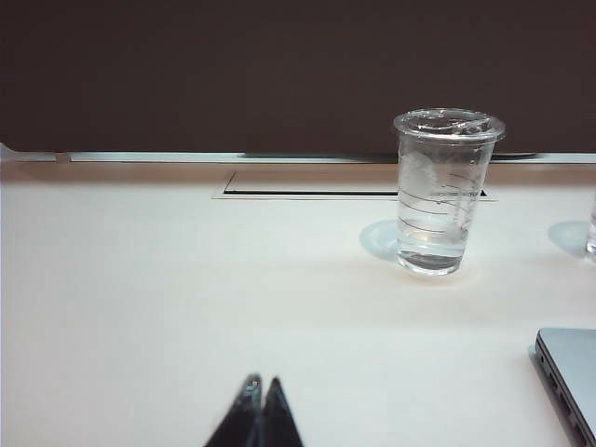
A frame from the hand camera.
Find the distance between the spot at pixel (415, 278) and the camera.
Answer:
I'd say 42.8 centimetres.
Between the spot at pixel (346, 211) and the spot at pixel (26, 413), which is nearer the lens?
Answer:
The spot at pixel (26, 413) is closer to the camera.
the spot at pixel (142, 49) or the spot at pixel (34, 277) nearer to camera
Answer:
That would be the spot at pixel (34, 277).
what is distance of the spot at pixel (575, 190) to the camera
Answer:
Around 62.8 centimetres.
I'd like to know the distance between the spot at pixel (26, 413) and the spot at pixel (346, 211).
Answer:
Around 40.2 centimetres.
